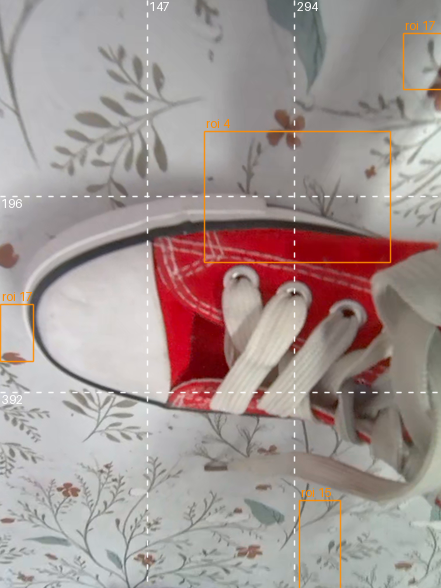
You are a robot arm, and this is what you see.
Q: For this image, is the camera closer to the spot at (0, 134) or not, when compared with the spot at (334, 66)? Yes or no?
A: No.
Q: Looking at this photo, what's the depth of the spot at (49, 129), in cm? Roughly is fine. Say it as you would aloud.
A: Fifteen centimetres.
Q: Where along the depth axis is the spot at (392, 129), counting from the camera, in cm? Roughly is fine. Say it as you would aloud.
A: Thirteen centimetres.
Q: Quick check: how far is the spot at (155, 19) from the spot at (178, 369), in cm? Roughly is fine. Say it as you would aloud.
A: Eleven centimetres.
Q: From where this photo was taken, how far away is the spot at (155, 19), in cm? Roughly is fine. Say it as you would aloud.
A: Thirteen centimetres.
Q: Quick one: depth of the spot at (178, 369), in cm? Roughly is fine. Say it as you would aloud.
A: Fourteen centimetres.
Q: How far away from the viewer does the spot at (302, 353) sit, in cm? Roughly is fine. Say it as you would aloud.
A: Twelve centimetres.
